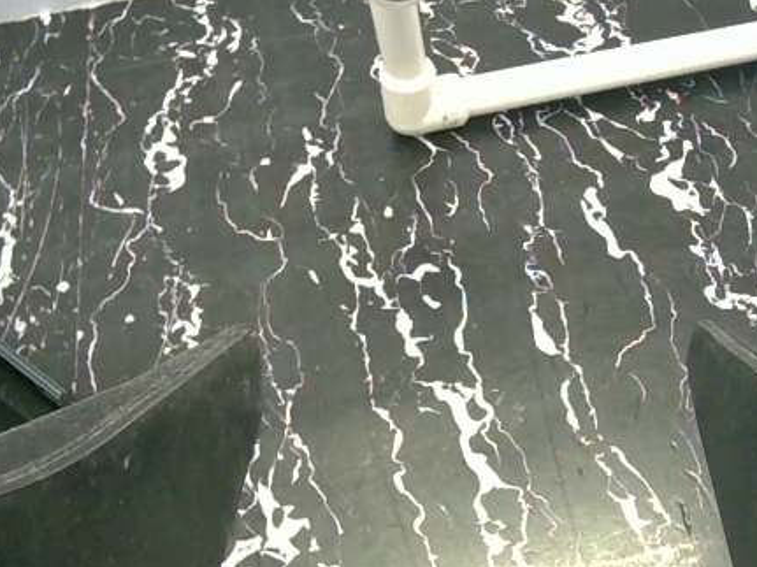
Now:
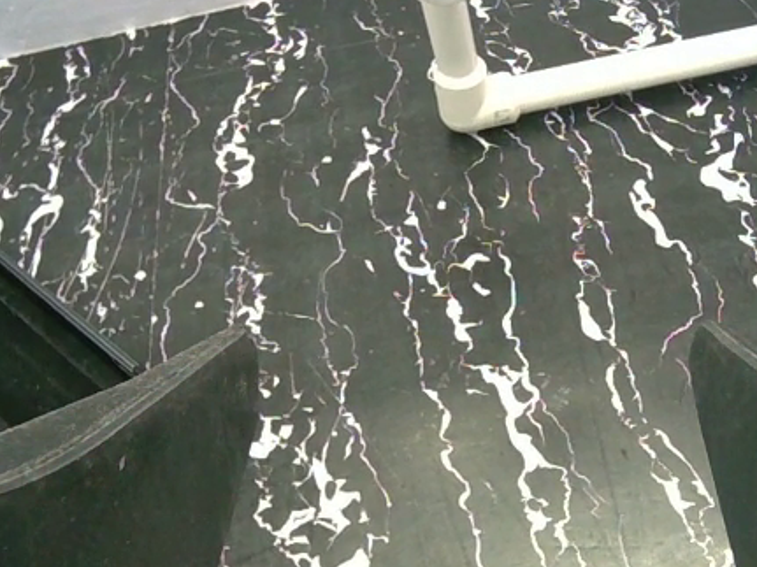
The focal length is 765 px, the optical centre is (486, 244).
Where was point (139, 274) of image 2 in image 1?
[62, 285]
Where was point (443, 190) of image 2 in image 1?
[389, 196]
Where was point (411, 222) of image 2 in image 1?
[357, 229]
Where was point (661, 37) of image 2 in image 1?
[609, 40]
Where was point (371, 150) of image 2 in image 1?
[312, 152]
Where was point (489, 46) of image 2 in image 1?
[434, 44]
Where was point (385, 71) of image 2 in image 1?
[325, 67]
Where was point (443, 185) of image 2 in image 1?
[389, 190]
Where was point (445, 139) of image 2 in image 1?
[390, 141]
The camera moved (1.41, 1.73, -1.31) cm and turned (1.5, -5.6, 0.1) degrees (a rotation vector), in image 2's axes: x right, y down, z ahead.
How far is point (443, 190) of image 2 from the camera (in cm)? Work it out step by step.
In image 1: (389, 196)
Lens distortion: small
With the camera's turn undone = (389, 196) rotated by (-1.5, 5.6, -0.1) degrees = (464, 216)
Parallax in y = 216 - 190 = 26 px
Pixels from centre = 216 - 244 = -28 px
Depth = (focal length * move down - pixels from centre * move ahead) / parallax = (765 * 1.73 - (-28) * (-1.31)) / 26 = (1323.45 - 36.68) / 26 = 1286.77 / 26 = 49.5 cm
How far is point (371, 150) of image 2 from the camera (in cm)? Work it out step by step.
In image 1: (312, 152)
Lens distortion: small
With the camera's turn undone = (312, 152) rotated by (-1.5, 5.6, -0.1) degrees = (389, 174)
Parallax in y = 174 - 150 = 24 px
Pixels from centre = 174 - 244 = -70 px
Depth = (focal length * move down - pixels from centre * move ahead) / parallax = (765 * 1.73 - (-70) * (-1.31)) / 24 = (1323.45 - 91.7) / 24 = 1231.75 / 24 = 51.3 cm
